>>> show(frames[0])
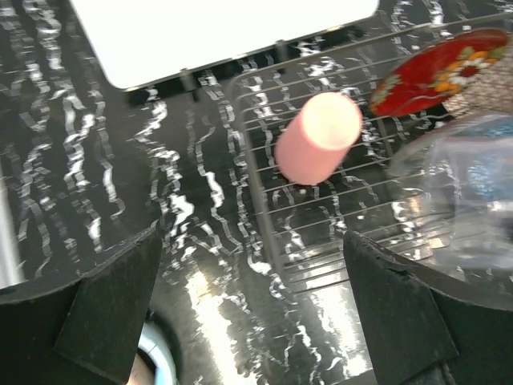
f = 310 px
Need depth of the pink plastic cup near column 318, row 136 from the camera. approximately 12.0 inches
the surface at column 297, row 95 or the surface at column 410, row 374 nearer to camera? the surface at column 410, row 374
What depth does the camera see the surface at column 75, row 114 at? approximately 18.2 inches
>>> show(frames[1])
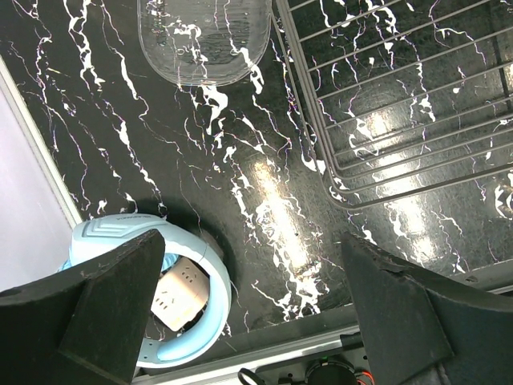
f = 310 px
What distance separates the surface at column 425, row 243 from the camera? approximately 13.8 inches
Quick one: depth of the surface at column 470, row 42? approximately 11.9 inches
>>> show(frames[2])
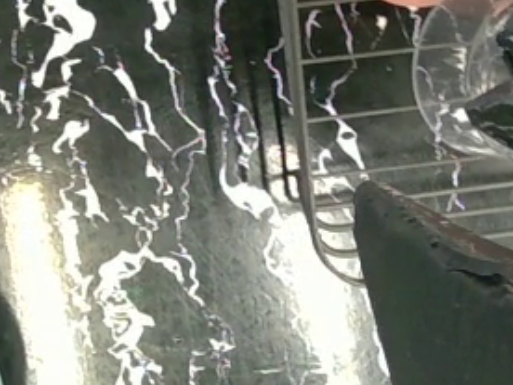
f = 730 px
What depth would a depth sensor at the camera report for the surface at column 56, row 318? approximately 15.4 inches
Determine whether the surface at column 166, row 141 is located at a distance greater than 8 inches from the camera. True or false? true
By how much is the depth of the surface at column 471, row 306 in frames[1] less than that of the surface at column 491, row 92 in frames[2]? 8.6 inches
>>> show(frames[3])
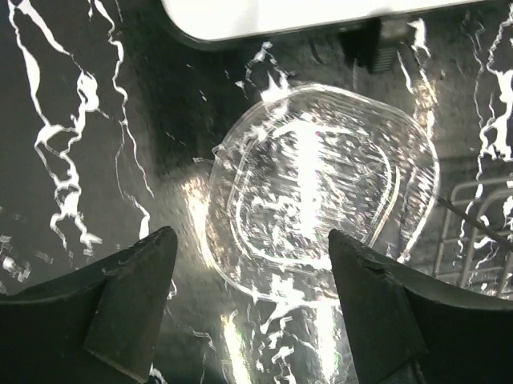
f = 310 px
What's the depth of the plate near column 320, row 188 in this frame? approximately 8.3 inches
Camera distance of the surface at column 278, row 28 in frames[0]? approximately 17.6 inches
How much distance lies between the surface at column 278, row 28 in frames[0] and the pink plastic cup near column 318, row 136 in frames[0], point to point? approximately 9.2 inches
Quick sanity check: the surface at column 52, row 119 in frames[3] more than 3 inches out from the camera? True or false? true
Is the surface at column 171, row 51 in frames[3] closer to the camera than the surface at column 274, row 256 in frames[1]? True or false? true
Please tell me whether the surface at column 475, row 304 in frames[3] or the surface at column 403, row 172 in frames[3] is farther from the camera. the surface at column 403, row 172 in frames[3]
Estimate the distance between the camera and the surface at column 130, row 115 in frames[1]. approximately 14.9 inches
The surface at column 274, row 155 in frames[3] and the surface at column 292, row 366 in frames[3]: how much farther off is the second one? approximately 3.1 inches
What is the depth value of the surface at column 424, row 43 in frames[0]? approximately 19.4 inches
